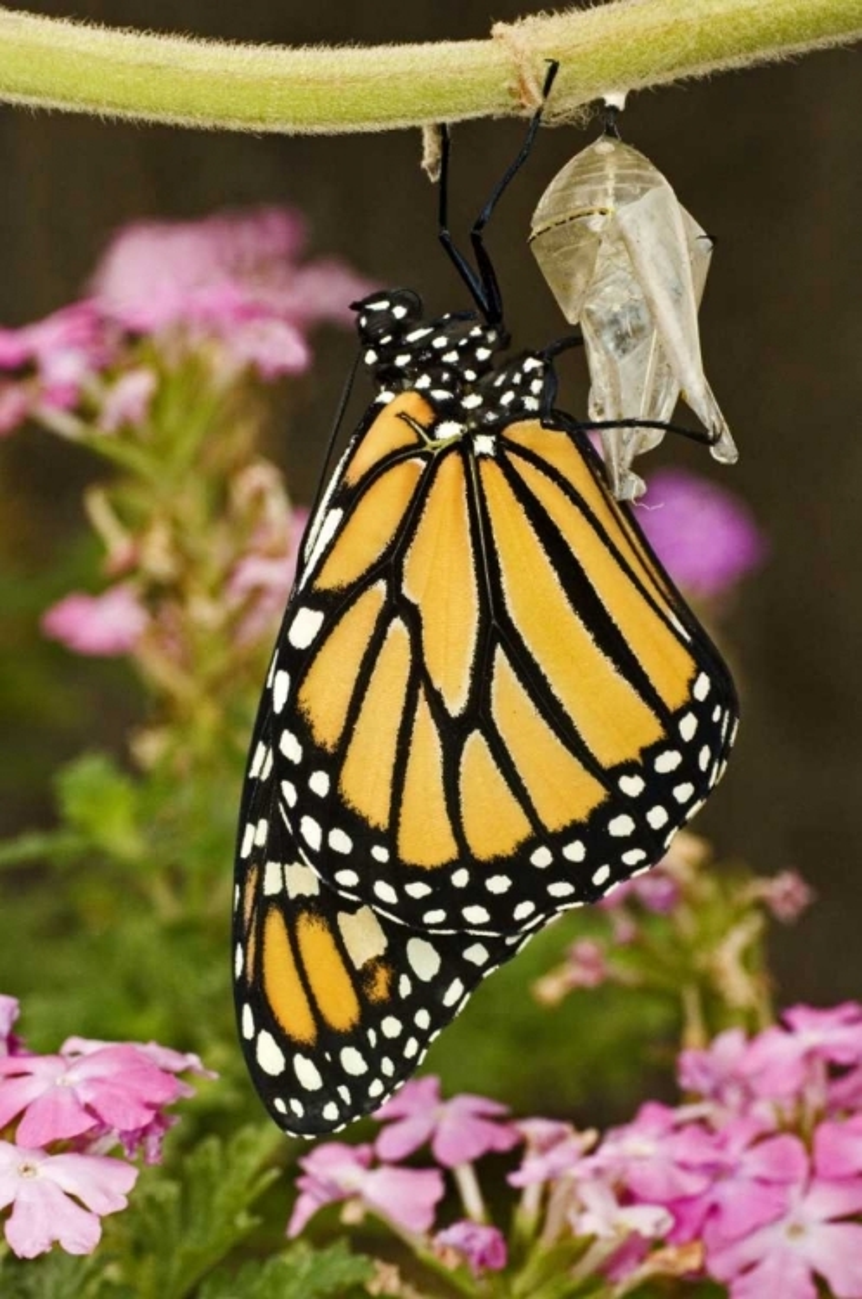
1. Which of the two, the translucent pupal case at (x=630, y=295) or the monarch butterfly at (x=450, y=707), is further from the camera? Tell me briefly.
The monarch butterfly.
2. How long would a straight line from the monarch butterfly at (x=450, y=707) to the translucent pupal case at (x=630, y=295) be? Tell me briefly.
About 0.044 metres, straight-line.
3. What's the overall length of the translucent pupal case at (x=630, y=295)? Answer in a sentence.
It's about 0.022 metres long.
